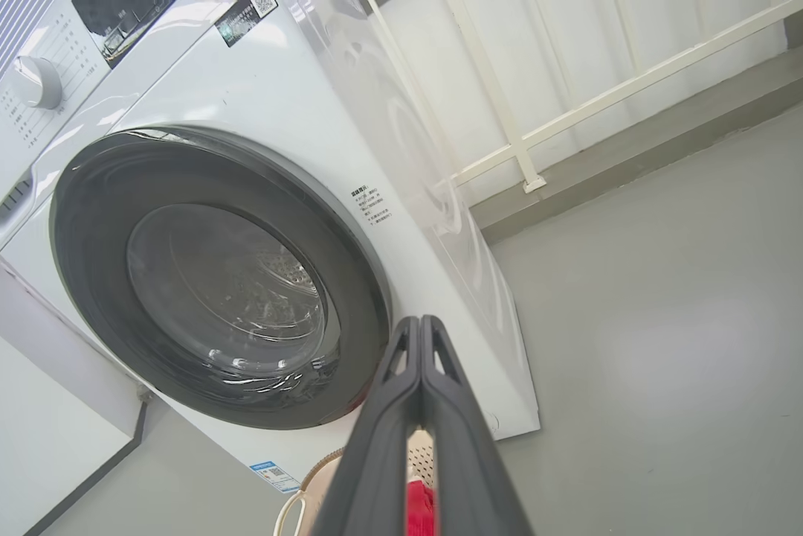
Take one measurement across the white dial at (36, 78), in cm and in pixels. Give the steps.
Actual size ≈ 5.4 cm
Edge pixels: (34, 106), (38, 58)
Size in pixels = √((38 − 34)² + (106 − 58)²) = 48 px
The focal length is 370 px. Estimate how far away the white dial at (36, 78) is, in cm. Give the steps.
Depth = focal length × actual size ÷ size in pixels = 370 × 5.4 ÷ 48 = 41.6 cm
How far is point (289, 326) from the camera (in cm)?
59.3
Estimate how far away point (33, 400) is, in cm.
152.5
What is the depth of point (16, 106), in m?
0.428
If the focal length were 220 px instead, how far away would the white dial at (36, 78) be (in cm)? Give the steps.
Depth = focal length × actual size ÷ size in pixels = 220 × 5.4 ÷ 48 = 24.8 cm
